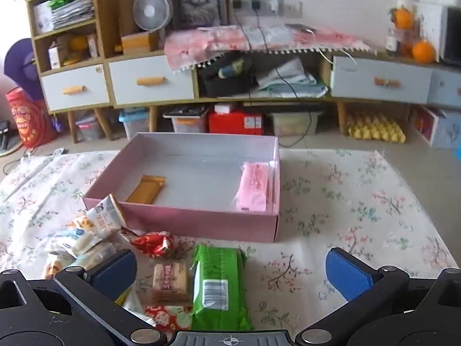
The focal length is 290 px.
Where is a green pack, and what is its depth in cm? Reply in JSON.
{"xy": [219, 305], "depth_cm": 22.6}
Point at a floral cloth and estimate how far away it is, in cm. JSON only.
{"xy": [349, 200], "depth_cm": 39.5}
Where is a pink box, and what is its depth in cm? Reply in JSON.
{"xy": [202, 167], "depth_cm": 48.0}
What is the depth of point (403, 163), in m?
1.049
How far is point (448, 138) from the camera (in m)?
1.101
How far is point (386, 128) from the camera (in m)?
1.222
